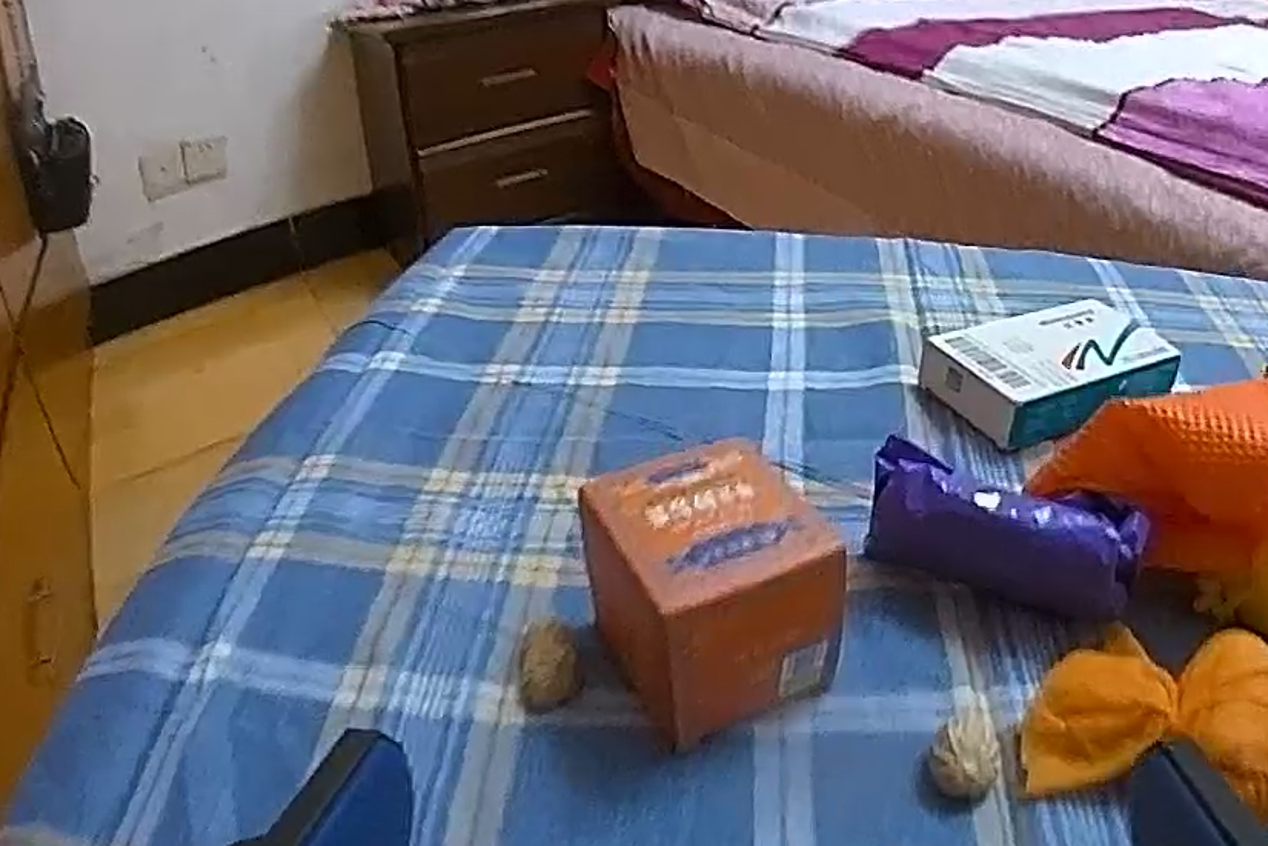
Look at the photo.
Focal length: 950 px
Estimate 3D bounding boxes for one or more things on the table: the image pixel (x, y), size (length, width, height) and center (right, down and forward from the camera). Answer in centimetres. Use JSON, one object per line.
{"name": "orange cardboard box", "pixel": [718, 591], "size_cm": [4.8, 4.7, 4.5], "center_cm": [1.6, 4.2, 21.3]}

